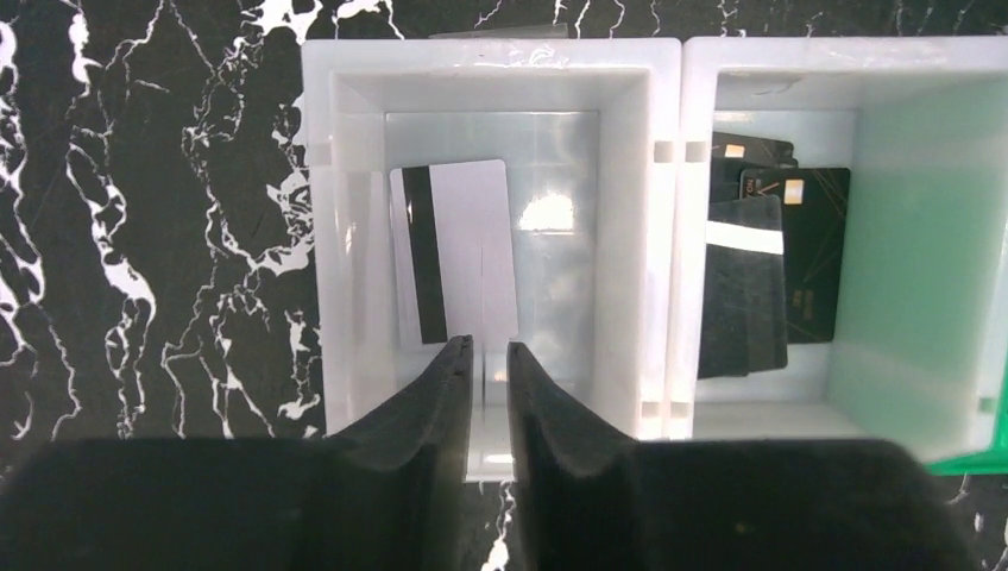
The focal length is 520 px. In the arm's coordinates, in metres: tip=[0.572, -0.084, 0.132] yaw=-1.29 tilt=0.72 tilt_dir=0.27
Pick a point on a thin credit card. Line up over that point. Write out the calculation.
Thin credit card: at (810, 189)
Spot straight below the gripper: (487, 294)
Gap right in the image ≈ 0.151 m
Gap up in the image ≈ 0.052 m
Image right, in the arm's axes = (cos(yaw), sin(yaw)) = (cos(-1.29), sin(-1.29)) = (0.277, -0.961)
Image up, in the arm's axes = (-sin(yaw), cos(yaw)) = (0.961, 0.277)
Move = gap right × image right + gap up × image up = 0.151 × (0.277, -0.961) + 0.052 × (0.961, 0.277) = (0.092, -0.131) m
New position = tip + move = (0.572, -0.084) + (0.092, -0.131) = (0.664, -0.215) m
Length of the move = √(0.092² + (-0.131)²) = 0.160 m
Lined up before the move (within 0.02 m)? 0.160 ≥ 0.02, so no
